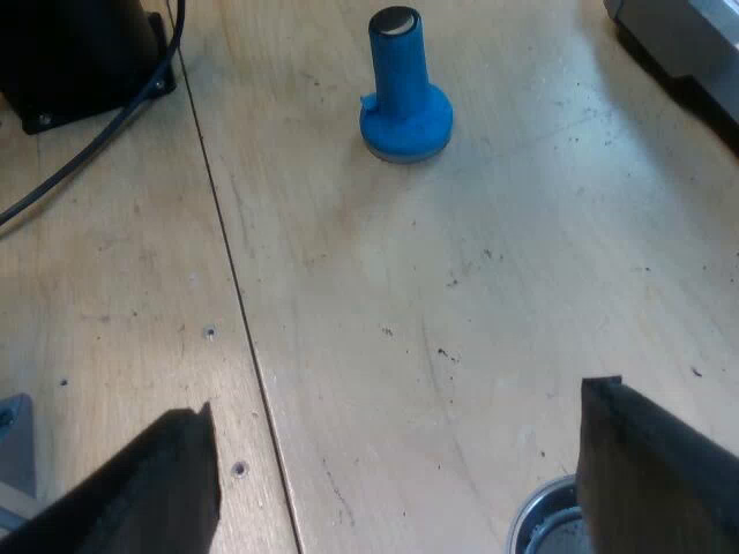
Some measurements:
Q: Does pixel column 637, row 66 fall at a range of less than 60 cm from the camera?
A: Yes.
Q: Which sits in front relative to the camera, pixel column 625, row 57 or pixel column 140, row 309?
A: pixel column 140, row 309
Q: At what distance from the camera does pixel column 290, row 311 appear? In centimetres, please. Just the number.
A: 33.1
